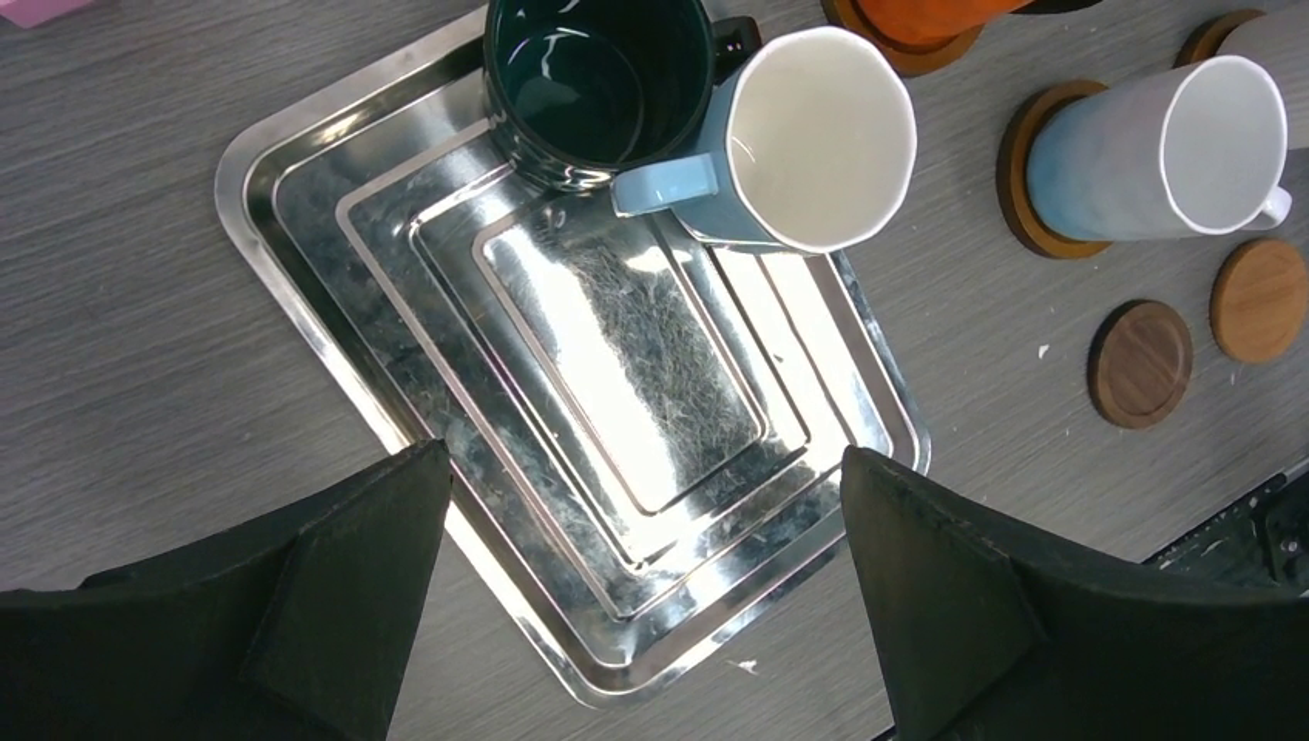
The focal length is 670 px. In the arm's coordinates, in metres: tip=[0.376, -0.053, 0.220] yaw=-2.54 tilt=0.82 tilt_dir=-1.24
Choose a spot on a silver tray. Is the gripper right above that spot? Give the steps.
Silver tray: pixel (647, 377)
Spot straight below the gripper: (540, 375)
Gap right in the picture ≈ 0.057 m
Gap up in the picture ≈ -0.003 m
Picture right, in the arm's axes = (cos(yaw), sin(yaw)) = (cos(-2.54), sin(-2.54)) = (-0.824, -0.566)
Picture up, in the arm's axes = (-sin(yaw), cos(yaw)) = (0.566, -0.824)
Move = gap right × picture right + gap up × picture up = 0.057 × (-0.824, -0.566) + (-0.003) × (0.566, -0.824) = (-0.049, -0.030) m
Target = tip + move = (0.376, -0.053) + (-0.049, -0.030) = (0.327, -0.083) m
Length of the move = √((-0.049)² + (-0.030)²) = 0.057 m
Lined up (within 0.02 m)? 0.057 ≥ 0.02, so no
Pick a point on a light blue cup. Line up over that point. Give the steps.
Light blue cup: pixel (829, 186)
Spot straight below the gripper: (540, 375)
Gap right in the picture ≈ 0.113 m
Gap up in the picture ≈ 0.085 m
Picture right, in the arm's axes = (cos(yaw), sin(yaw)) = (cos(-2.54), sin(-2.54)) = (-0.824, -0.566)
Picture up, in the arm's axes = (-sin(yaw), cos(yaw)) = (0.566, -0.824)
Move = gap right × picture right + gap up × picture up = 0.113 × (-0.824, -0.566) + 0.085 × (0.566, -0.824) = (-0.045, -0.134) m
Target = tip + move = (0.376, -0.053) + (-0.045, -0.134) = (0.331, -0.187) m
Length of the move = √((-0.045)² + (-0.134)²) = 0.141 m
Lined up before moving (within 0.02 m)? 0.141 ≥ 0.02, so no
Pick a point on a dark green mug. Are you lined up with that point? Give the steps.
Dark green mug: pixel (607, 68)
Spot straight below the gripper: (540, 375)
Gap right in the picture ≈ 0.033 m
Gap up in the picture ≈ 0.151 m
Picture right, in the arm's axes = (cos(yaw), sin(yaw)) = (cos(-2.54), sin(-2.54)) = (-0.824, -0.566)
Picture up, in the arm's axes = (-sin(yaw), cos(yaw)) = (0.566, -0.824)
Move = gap right × picture right + gap up × picture up = 0.033 × (-0.824, -0.566) + 0.151 × (0.566, -0.824) = (0.058, -0.143) m
Target = tip + move = (0.376, -0.053) + (0.058, -0.143) = (0.434, -0.196) m
Length of the move = √(0.058² + (-0.143)²) = 0.154 m
Lined up (within 0.02 m)? 0.154 ≥ 0.02, so no
